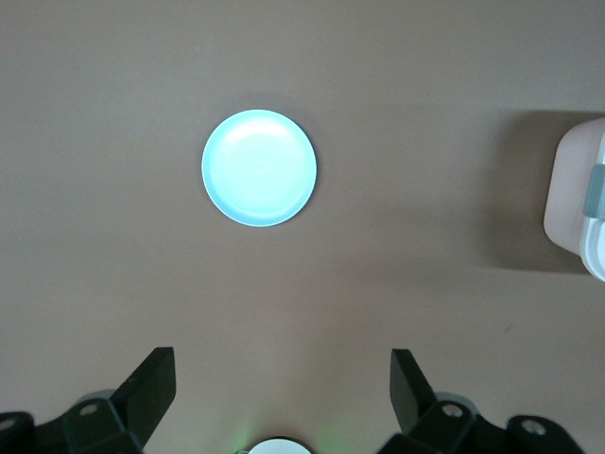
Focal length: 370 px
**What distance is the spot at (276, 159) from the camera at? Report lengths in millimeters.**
Around 594 millimeters

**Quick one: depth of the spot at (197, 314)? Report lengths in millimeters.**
Around 665 millimeters

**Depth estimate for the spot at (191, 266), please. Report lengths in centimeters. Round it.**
Around 65 centimeters

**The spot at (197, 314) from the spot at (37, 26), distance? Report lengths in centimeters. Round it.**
Around 54 centimeters

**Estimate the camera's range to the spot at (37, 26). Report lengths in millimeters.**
Around 579 millimeters

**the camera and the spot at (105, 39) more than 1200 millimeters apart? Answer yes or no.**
No

